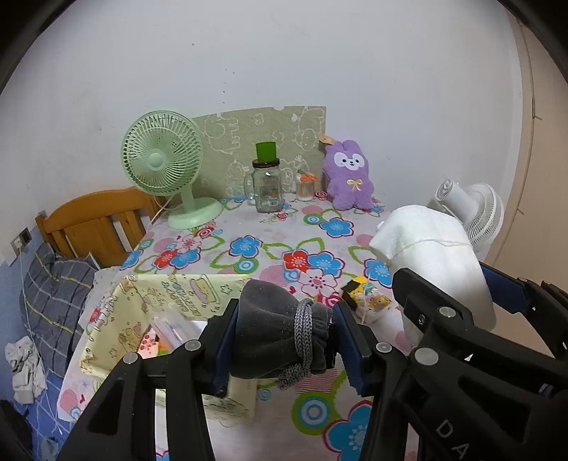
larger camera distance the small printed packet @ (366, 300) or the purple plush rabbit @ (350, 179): The purple plush rabbit.
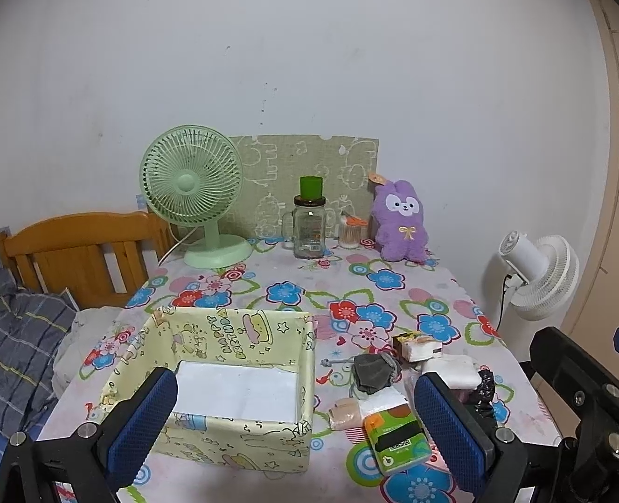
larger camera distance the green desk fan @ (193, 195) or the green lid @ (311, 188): The green lid.
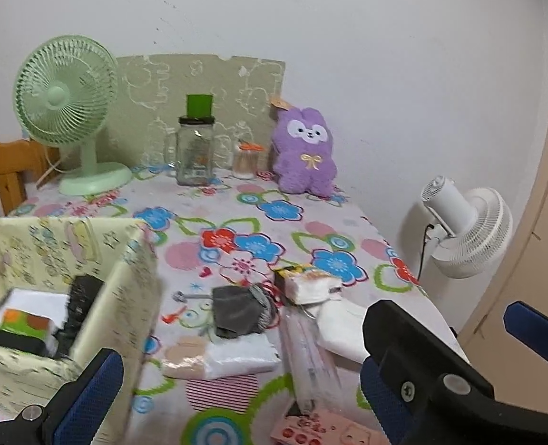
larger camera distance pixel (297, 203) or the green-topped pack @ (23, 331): Pixel (297, 203).
